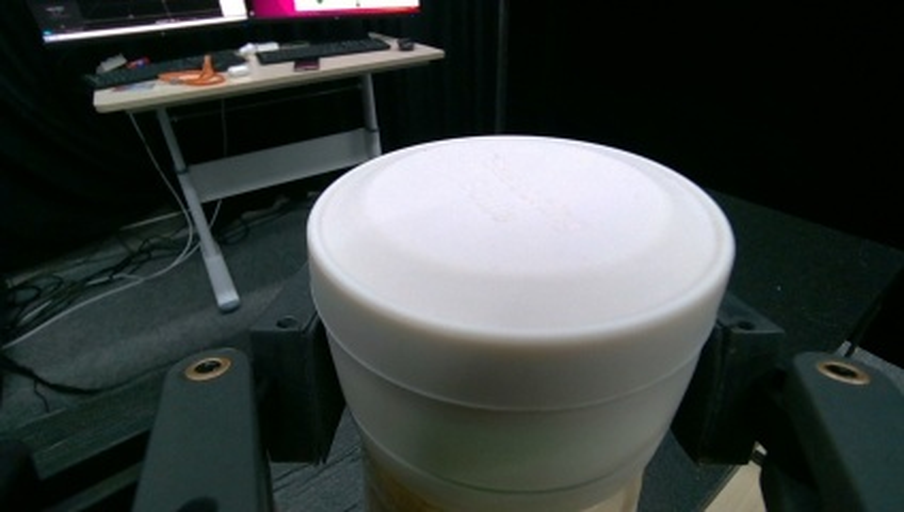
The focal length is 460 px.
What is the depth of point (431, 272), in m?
0.060
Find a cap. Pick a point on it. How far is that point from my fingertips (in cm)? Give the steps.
Where the fingertips would meet: pixel (491, 287), depth ≈ 11.4 cm
Cap: pixel (512, 278), depth ≈ 5.9 cm
Forward = object depth - fingertip depth = 5.9 - 11.4 = -5.5 cm
Right of the fingertips ≈ -0.2 cm
Down from the fingertips ≈ -0.5 cm
Distance = sqrt(forward^2 + right^2 + down^2) = sqrt((-5.5)^2 + (-0.2)^2 + (-0.5)^2) = 5.5 cm
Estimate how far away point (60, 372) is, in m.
1.375
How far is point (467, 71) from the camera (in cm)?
232.6
